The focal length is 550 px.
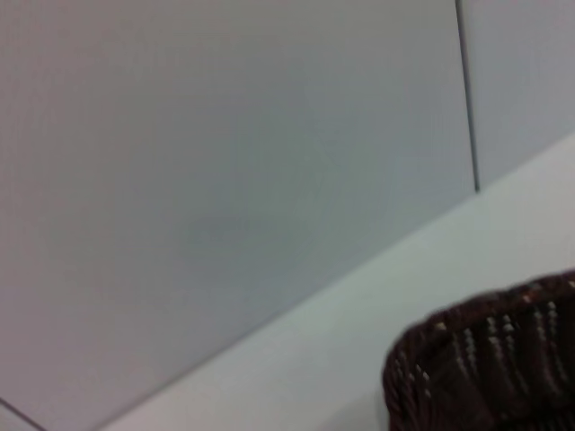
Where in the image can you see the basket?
(490, 360)

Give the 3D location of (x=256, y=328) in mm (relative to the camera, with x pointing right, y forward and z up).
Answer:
(-21, 449, -91)

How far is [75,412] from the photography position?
0.40m

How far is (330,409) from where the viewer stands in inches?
15.15

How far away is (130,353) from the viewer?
398mm

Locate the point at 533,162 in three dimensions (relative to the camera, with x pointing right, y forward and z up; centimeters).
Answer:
(22.3, 48.9, 4.9)

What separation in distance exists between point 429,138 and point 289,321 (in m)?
0.18

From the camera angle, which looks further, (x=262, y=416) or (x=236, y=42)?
(x=262, y=416)

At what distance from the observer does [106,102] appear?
0.29m

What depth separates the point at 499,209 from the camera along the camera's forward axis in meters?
0.47

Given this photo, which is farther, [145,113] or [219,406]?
[219,406]

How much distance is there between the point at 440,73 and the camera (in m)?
0.38

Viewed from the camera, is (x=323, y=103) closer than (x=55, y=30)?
No

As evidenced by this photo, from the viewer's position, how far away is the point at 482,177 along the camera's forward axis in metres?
0.47

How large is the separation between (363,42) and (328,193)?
0.11 m

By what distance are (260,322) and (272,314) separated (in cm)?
1.2

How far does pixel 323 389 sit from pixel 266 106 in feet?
0.69

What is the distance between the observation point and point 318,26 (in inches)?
12.55
